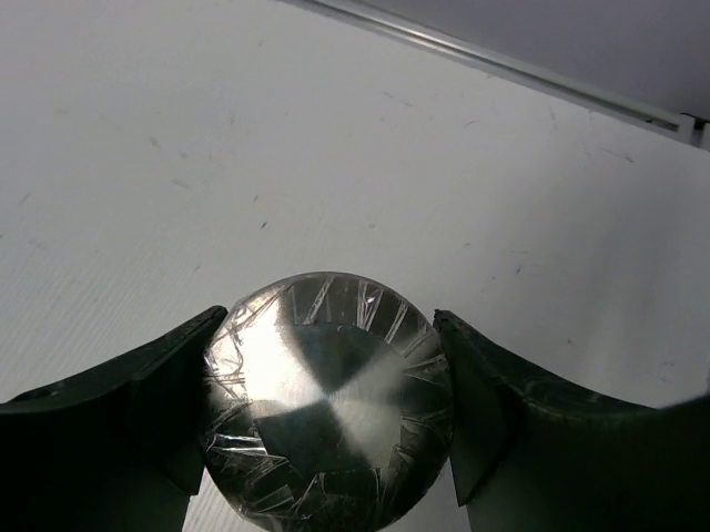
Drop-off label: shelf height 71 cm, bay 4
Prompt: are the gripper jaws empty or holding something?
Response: holding something

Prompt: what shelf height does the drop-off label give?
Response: The label gives a shelf height of 71 cm.

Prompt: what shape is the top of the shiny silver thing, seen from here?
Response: It's round, like a disc.

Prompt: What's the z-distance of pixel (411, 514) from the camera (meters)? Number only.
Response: 0.239

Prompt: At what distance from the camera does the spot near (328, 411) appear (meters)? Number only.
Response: 0.095

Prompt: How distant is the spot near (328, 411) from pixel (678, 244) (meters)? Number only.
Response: 0.308

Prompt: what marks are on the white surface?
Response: small dark scuffs and specks

